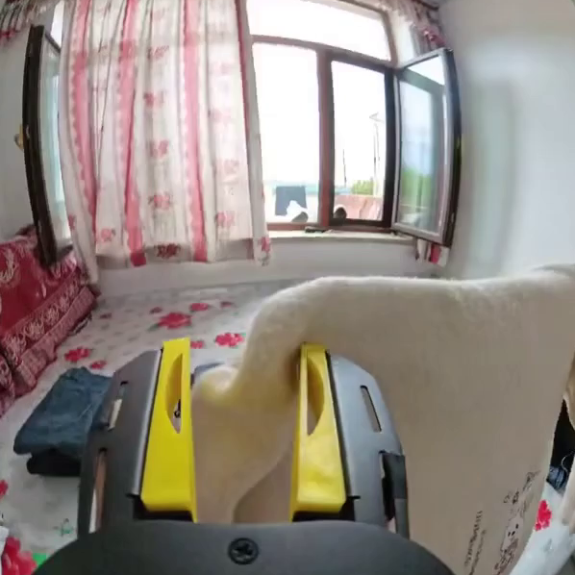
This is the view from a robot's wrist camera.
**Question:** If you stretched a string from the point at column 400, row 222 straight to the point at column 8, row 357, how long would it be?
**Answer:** about 2.81 meters

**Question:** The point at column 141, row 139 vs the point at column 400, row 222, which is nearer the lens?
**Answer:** the point at column 141, row 139

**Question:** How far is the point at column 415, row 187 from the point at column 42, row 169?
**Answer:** about 2.59 meters

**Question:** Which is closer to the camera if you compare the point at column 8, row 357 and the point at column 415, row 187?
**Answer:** the point at column 8, row 357

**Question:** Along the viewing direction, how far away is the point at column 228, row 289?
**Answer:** about 1.89 meters

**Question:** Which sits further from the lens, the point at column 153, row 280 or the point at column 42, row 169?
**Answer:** the point at column 153, row 280

